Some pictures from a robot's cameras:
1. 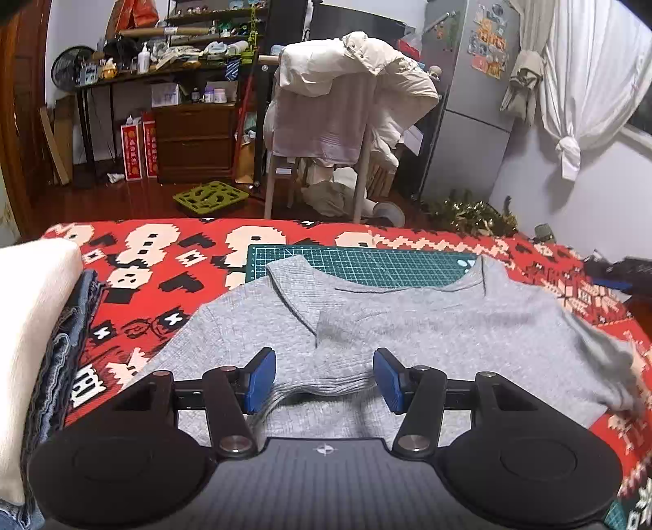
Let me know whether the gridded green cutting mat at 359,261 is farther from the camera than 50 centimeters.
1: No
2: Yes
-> 1
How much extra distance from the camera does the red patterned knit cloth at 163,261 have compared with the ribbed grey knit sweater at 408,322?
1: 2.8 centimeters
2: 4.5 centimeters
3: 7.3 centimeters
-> 2
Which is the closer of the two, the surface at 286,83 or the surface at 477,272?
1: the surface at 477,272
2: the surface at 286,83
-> 1
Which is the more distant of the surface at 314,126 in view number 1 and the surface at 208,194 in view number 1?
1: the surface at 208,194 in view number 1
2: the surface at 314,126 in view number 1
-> 1
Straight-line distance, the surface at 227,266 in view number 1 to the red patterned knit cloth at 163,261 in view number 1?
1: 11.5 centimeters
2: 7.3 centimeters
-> 2
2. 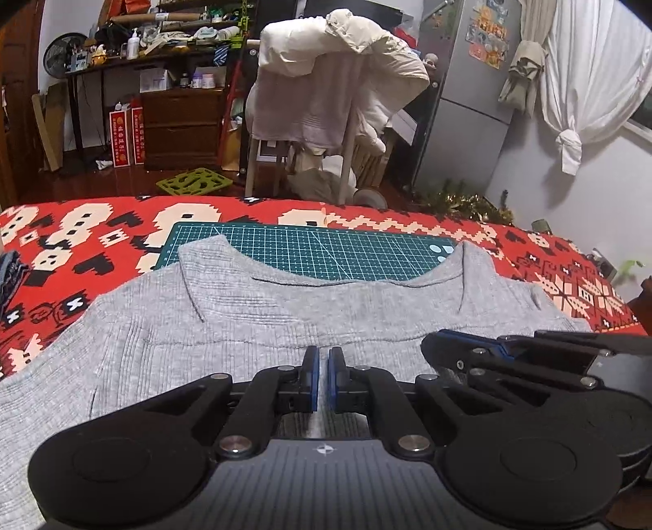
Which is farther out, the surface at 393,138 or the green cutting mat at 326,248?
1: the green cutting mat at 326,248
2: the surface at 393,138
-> 2
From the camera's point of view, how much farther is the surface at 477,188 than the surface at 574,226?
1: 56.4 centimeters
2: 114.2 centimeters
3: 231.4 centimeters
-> 1
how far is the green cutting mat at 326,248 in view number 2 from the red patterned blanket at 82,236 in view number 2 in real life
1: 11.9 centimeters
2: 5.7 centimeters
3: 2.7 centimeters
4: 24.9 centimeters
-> 4
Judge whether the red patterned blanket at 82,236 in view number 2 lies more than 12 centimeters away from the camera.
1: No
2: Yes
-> 2
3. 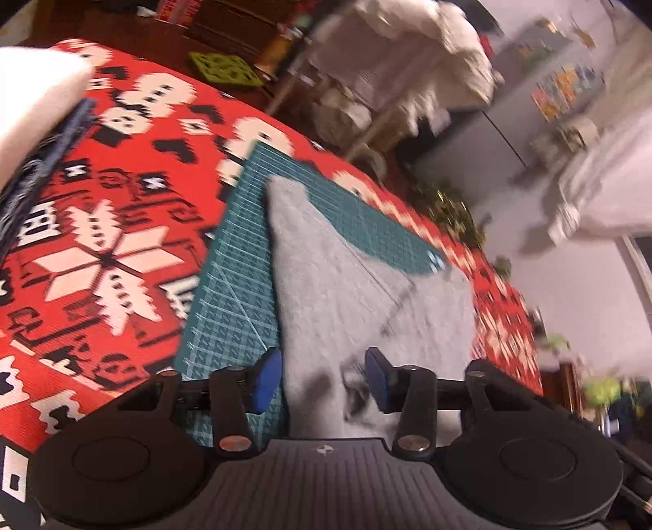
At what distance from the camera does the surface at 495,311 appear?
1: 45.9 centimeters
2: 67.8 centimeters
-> 1
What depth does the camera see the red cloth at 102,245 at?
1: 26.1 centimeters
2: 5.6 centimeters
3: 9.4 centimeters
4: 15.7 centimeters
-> 4
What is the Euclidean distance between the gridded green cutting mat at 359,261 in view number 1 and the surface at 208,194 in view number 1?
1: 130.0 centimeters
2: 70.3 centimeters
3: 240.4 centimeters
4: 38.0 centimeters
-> 1
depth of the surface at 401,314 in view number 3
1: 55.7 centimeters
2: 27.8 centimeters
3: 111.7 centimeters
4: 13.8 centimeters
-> 2
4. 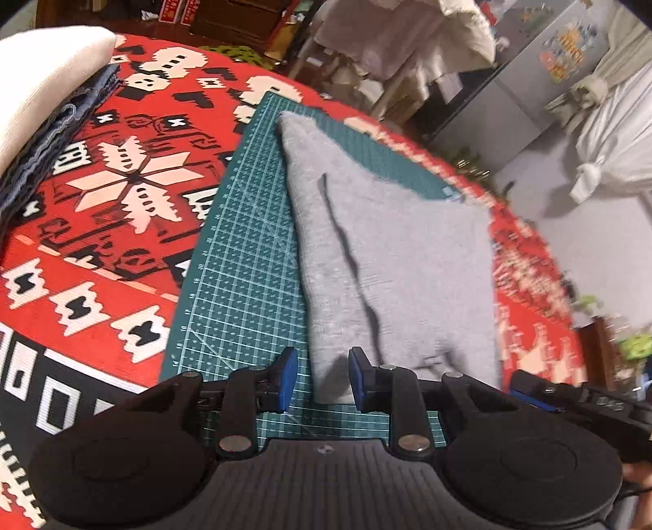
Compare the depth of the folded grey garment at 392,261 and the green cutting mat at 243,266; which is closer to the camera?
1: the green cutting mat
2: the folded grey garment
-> 1
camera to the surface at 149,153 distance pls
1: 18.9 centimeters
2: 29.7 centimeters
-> 1
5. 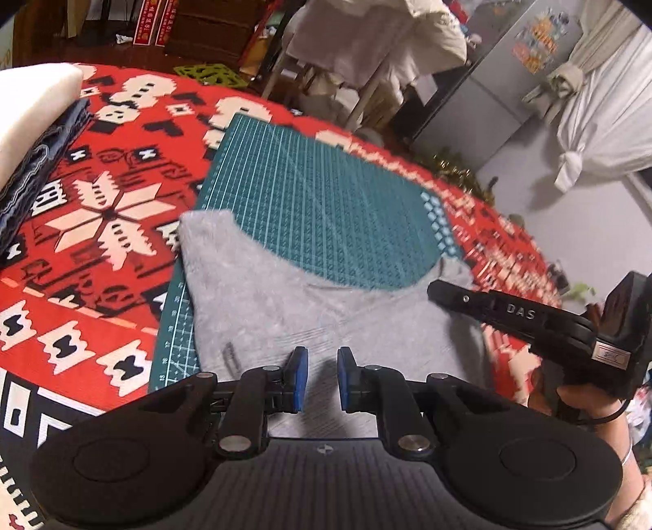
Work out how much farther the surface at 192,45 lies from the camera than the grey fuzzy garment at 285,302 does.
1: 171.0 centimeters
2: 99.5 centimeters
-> 2
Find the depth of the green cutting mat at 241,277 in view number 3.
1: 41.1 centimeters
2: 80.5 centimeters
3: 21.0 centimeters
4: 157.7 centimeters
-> 3
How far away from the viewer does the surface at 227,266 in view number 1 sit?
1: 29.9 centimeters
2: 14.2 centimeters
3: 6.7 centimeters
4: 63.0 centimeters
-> 1
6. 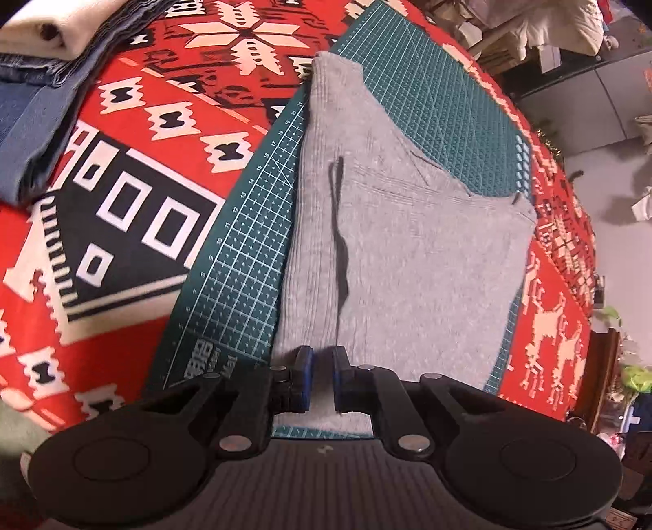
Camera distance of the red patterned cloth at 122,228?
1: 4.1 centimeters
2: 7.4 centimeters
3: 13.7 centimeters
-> 3
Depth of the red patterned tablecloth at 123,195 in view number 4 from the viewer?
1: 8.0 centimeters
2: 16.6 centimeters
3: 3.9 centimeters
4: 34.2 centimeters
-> 2
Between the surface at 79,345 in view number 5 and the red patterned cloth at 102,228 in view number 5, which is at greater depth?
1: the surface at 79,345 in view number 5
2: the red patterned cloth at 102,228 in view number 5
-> 2
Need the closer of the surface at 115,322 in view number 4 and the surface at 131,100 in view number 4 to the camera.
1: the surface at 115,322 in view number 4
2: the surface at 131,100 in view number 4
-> 1
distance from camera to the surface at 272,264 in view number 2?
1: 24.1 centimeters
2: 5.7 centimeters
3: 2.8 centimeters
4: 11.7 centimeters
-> 1
